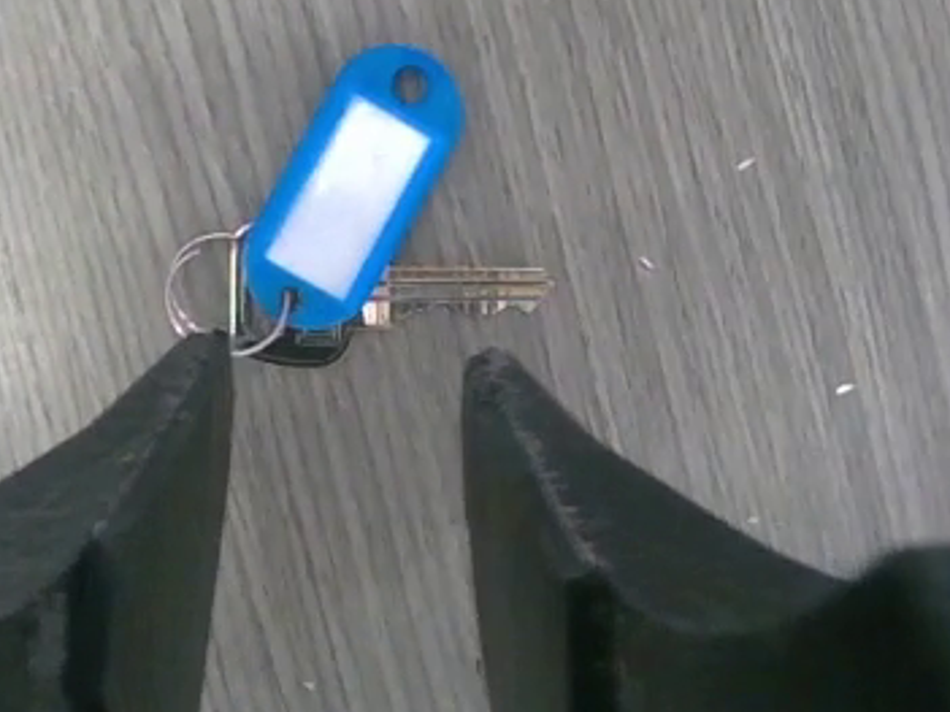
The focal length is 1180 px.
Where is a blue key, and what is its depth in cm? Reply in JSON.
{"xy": [374, 147], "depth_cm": 17.7}
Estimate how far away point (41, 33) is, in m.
0.18
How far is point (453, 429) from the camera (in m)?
0.19
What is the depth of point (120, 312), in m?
0.18
